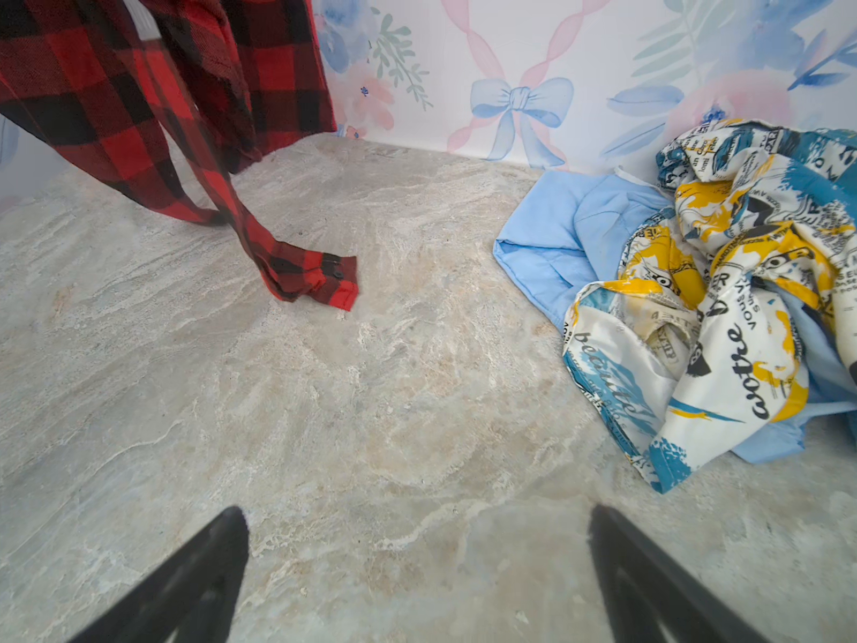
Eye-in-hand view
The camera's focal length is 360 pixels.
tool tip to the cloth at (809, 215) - 386 millimeters
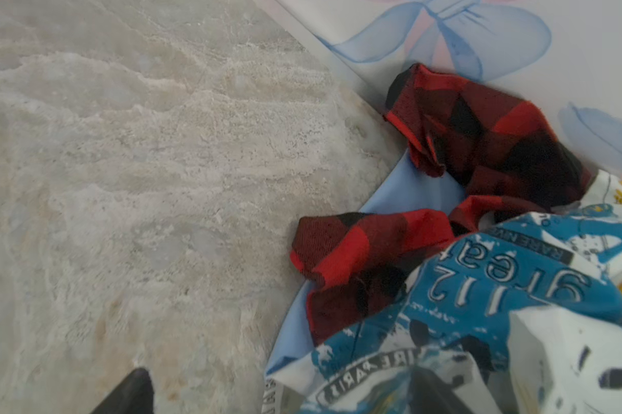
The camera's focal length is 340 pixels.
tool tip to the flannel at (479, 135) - 261 millimeters
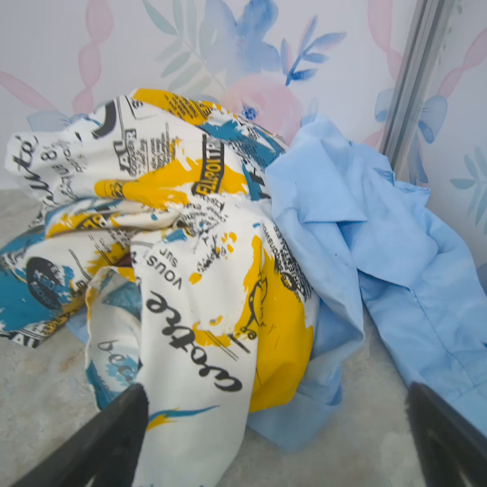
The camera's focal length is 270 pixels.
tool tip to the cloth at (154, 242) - 121 millimeters
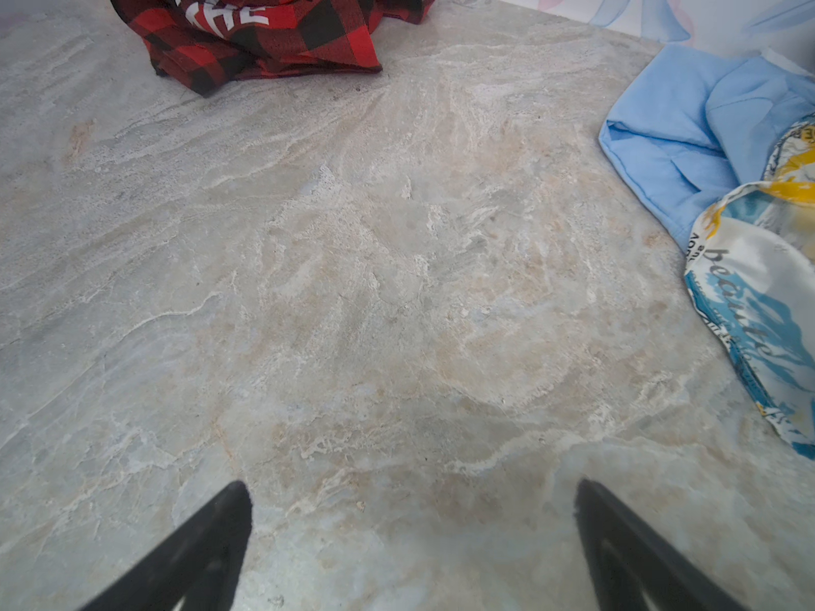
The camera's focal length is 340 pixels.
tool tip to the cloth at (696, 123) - 433 millimeters
